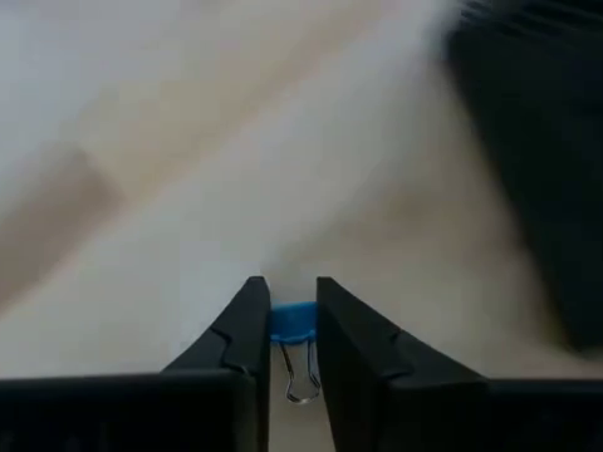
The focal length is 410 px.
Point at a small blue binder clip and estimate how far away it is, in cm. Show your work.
Position in the image: (292, 315)
Endpoints: (292, 304), (298, 403)
Apparent size = √((298 − 292)² + (403 − 304)²) = 99 px
Actual size ≈ 2.4 cm
Distance = focal length × actual size / apparent size = 410 × 2.4 / 99 = 9.9 cm
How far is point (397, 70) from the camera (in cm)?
12.9
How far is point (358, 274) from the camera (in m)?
0.11
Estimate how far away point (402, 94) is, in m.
0.13
